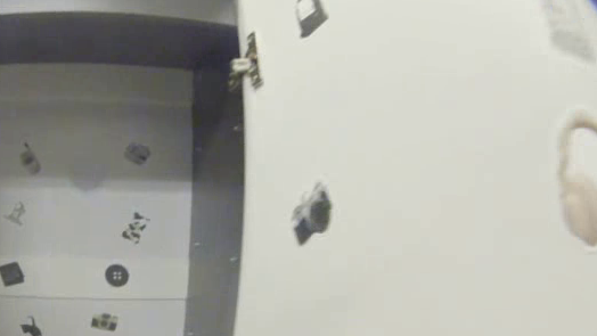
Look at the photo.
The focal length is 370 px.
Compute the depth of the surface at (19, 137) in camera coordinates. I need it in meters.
About 0.49 meters.
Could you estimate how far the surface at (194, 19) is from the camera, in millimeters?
It's about 406 millimeters away.
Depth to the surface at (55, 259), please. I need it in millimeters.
Close to 488 millimeters.
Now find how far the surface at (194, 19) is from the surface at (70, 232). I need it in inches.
Roughly 17 inches.
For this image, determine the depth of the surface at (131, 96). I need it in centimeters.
That's 60 centimeters.
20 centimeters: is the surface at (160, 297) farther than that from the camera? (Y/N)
Y
